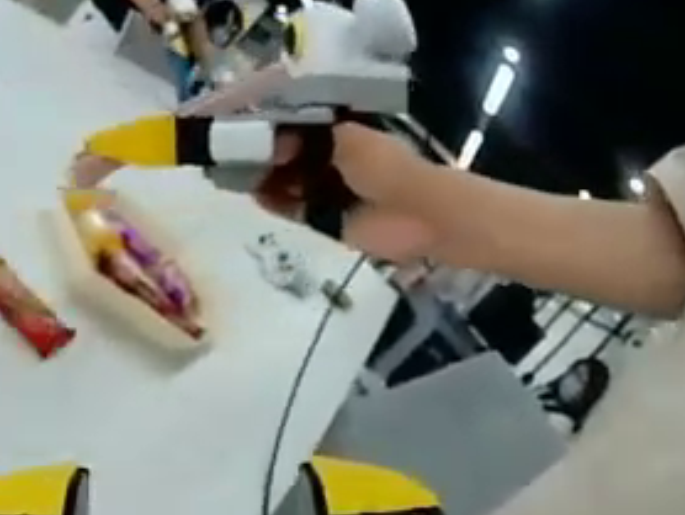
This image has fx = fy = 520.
How far apart are the spot at <176, 316> and the spot at <609, 324> in real space, point to point? In millimetres, please. Tell me briefly.

Best guess: 5609 mm.

How far apart are the spot at <85, 447> and the spot at <319, 294> in real space, point to point? In millimetres, please. Tell me briefly.

Best guess: 790 mm.

How far apart are the spot at <484, 479> and the spot at <550, 87> in real space, point to point? In millimetres, please. Tell me briefly.

Best guess: 4421 mm.

I want to know how far the spot at <484, 479> is from the camera. In millimetres, please. Tell me briefly.

The spot at <484, 479> sits about 455 mm away.

